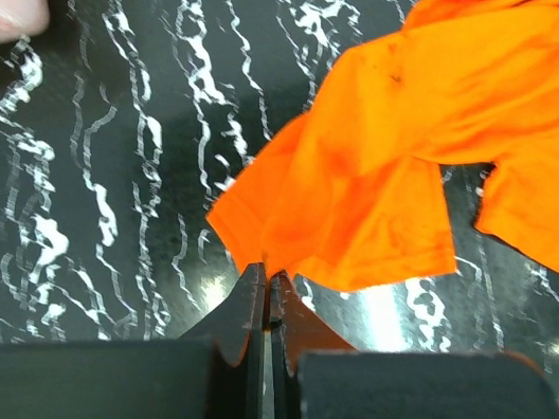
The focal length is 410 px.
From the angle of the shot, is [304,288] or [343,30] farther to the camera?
[343,30]

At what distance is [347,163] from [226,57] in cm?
13.8

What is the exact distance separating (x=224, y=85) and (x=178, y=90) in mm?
40

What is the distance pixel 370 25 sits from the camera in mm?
345

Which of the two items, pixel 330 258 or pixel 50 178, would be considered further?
pixel 50 178

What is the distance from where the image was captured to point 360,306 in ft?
1.08

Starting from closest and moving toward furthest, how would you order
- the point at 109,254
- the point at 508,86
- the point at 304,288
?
the point at 304,288 < the point at 508,86 < the point at 109,254

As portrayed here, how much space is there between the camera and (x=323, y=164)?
320mm

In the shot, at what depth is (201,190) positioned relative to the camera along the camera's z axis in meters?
0.34

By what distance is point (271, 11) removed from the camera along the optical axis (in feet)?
1.16

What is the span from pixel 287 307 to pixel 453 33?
283mm

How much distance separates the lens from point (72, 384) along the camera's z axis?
0.102 ft

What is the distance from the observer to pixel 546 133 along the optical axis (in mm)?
320

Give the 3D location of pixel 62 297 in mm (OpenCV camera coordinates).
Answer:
(-186, 76, 347)

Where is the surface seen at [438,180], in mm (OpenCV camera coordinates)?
(127, -23, 330)

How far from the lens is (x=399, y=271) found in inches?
12.87

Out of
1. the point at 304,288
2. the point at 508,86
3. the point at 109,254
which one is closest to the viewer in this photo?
the point at 304,288

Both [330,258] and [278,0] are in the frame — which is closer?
[330,258]

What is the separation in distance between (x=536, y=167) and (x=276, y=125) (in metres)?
0.21

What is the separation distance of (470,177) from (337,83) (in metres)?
0.13

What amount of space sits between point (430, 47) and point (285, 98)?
4.58 inches

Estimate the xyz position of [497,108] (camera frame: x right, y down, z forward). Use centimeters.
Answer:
(16.4, -7.6, 31.4)

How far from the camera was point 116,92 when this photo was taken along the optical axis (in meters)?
0.36
